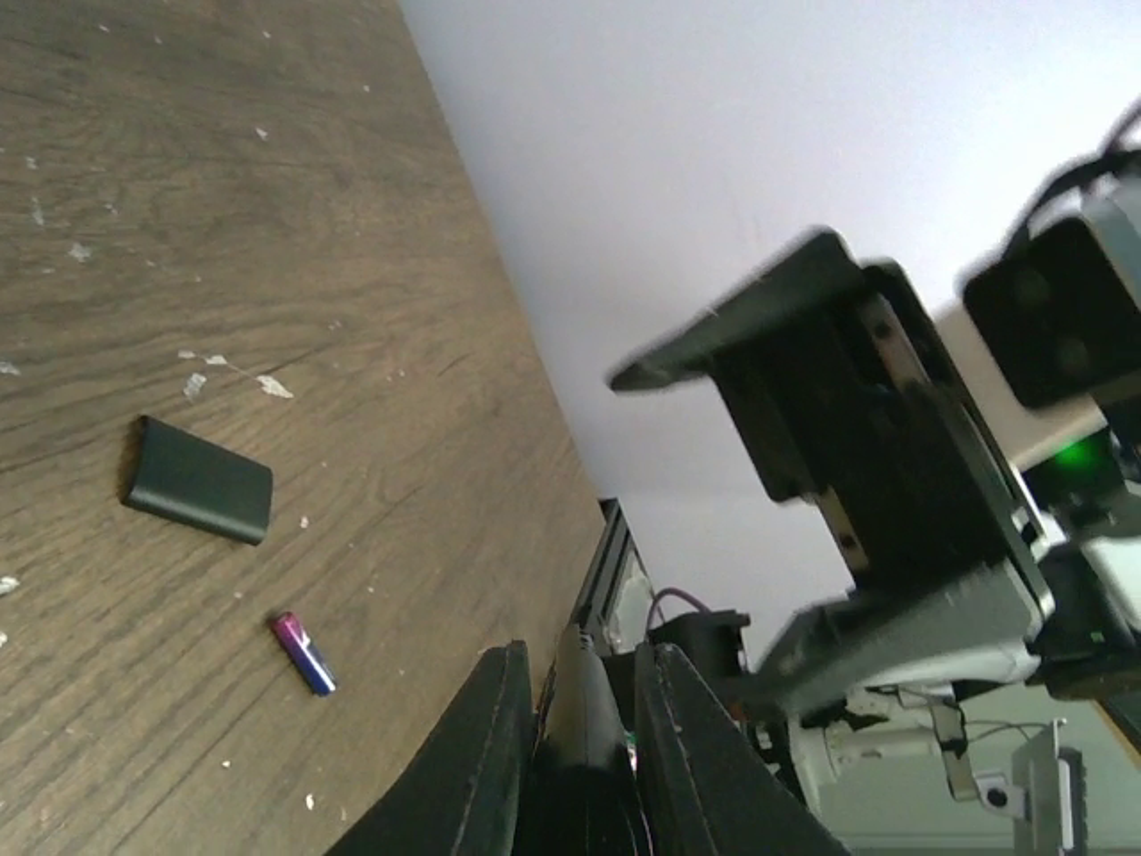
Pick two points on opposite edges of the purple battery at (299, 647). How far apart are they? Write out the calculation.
True span: about 4.4 cm
Endpoints: (278, 616), (330, 693)
Span in pixels = sqrt((330 - 278)^2 + (693 - 616)^2) = 93 px
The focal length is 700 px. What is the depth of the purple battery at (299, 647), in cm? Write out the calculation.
Depth = focal length * true span / span in pixels = 700 * 4.4 / 93 = 33.1 cm
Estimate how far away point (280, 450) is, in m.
0.35
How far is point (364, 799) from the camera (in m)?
0.33
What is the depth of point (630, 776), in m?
0.08
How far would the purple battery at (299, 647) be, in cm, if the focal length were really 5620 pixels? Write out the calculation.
Depth = focal length * true span / span in pixels = 5620 * 4.4 / 93 = 265.9 cm
